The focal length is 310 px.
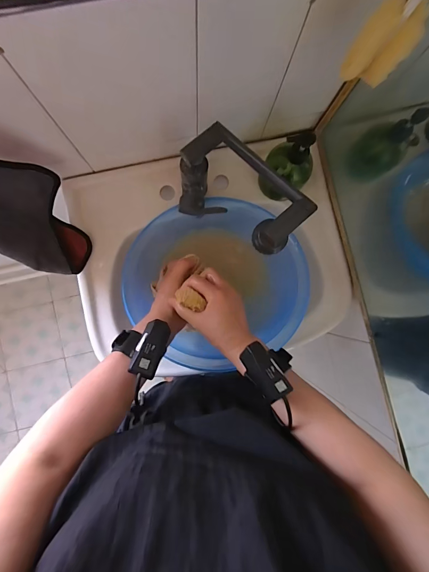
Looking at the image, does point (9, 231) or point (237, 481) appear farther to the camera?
point (9, 231)

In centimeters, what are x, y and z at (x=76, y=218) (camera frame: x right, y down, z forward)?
(-26.3, -12.8, 59.5)

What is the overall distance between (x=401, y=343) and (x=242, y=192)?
0.392m

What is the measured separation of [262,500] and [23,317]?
4.608 feet

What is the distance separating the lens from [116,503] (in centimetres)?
22.5

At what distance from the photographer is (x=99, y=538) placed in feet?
0.653

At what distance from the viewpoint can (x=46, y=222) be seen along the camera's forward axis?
530mm

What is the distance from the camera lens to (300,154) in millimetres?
496

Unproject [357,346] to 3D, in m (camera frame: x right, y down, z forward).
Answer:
(0.373, 0.158, 0.812)

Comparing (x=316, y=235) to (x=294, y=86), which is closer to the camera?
(x=294, y=86)

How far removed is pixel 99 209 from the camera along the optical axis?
610 millimetres

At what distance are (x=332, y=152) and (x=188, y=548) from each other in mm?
629

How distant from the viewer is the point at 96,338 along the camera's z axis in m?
0.593

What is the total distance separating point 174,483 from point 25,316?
1.347 m

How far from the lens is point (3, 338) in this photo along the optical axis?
133.0 centimetres

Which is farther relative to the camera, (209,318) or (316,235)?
(316,235)

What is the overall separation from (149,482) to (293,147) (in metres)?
0.481

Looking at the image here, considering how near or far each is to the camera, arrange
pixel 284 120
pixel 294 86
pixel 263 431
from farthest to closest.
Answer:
pixel 284 120
pixel 294 86
pixel 263 431

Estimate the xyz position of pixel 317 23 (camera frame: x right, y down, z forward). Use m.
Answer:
(0.118, -0.301, 0.358)

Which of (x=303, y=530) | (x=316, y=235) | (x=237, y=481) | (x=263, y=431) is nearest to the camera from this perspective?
(x=303, y=530)

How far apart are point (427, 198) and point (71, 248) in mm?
693

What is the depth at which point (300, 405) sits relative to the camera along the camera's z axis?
0.391 meters

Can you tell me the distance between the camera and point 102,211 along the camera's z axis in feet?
2.005
